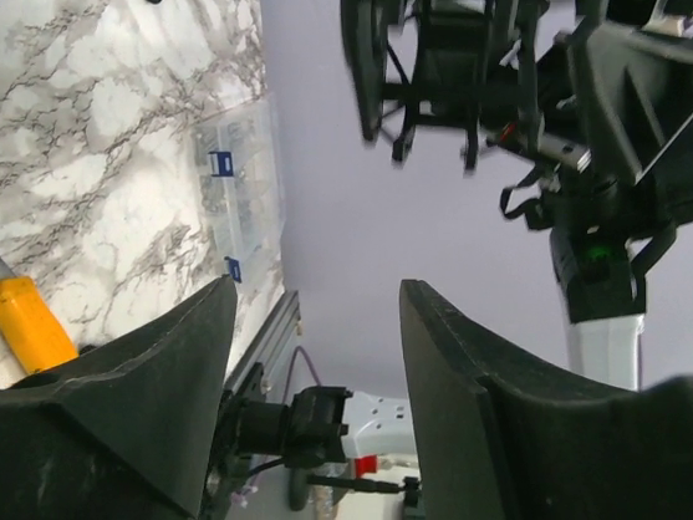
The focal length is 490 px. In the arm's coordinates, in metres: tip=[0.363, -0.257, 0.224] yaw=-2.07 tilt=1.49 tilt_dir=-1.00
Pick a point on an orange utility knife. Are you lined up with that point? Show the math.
Orange utility knife: at (35, 336)
Spot straight below the gripper: left of the image
Offset right in the image ≈ 0.103 m
Offset up in the image ≈ -0.017 m
Image right, in the arm's axes = (cos(yaw), sin(yaw)) = (cos(-2.07), sin(-2.07)) = (-0.479, -0.878)
Image up, in the arm's axes = (-sin(yaw), cos(yaw)) = (0.878, -0.479)
Move = offset right × image right + offset up × image up = 0.103 × (-0.479, -0.878) + (-0.017) × (0.878, -0.479) = (-0.064, -0.082) m
Goal = tip + move = (0.363, -0.257) + (-0.064, -0.082) = (0.299, -0.339) m
Length of the move = √((-0.064)² + (-0.082)²) = 0.104 m
Lined up (within 0.02 m)? 0.104 ≥ 0.02, so no
